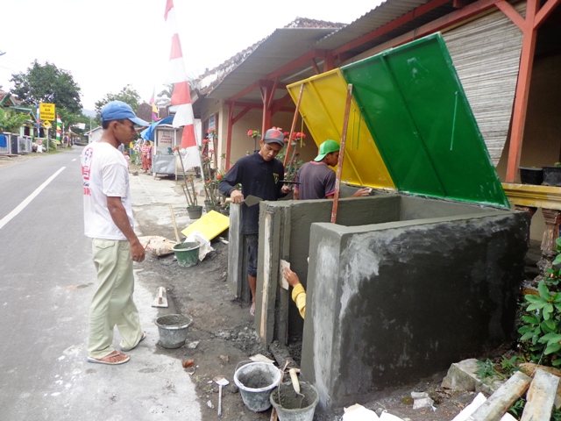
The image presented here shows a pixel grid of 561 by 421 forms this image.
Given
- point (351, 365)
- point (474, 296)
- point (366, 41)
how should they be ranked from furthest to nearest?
point (366, 41), point (474, 296), point (351, 365)

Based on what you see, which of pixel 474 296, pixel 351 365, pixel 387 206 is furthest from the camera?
pixel 387 206

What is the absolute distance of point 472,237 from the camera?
2781 millimetres

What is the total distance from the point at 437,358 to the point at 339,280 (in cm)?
107

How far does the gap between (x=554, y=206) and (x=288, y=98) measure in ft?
26.9

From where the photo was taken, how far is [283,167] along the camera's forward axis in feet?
14.3

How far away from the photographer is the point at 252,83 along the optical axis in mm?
9914

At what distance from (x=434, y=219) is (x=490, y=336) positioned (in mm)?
1043

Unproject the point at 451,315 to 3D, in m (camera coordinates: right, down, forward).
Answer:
(1.20, 0.73, 2.74)

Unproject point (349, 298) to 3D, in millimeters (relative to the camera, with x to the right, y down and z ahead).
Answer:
(406, 520, 2320)

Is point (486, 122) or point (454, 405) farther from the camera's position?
point (486, 122)

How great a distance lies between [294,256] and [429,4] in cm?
318

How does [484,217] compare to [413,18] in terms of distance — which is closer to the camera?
[484,217]

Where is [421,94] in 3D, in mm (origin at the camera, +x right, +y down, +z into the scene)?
(1092, -902, 3051)

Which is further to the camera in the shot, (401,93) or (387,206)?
(387,206)

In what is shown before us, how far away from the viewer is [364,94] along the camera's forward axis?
371 centimetres

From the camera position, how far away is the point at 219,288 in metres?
5.03

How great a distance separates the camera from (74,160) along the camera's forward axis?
26.7m

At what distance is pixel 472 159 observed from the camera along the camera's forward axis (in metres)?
3.03

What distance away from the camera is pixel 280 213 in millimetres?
3334

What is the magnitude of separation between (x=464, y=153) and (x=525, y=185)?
22.0 inches

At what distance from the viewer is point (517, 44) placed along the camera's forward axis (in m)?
3.27

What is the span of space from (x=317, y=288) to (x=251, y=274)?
186cm
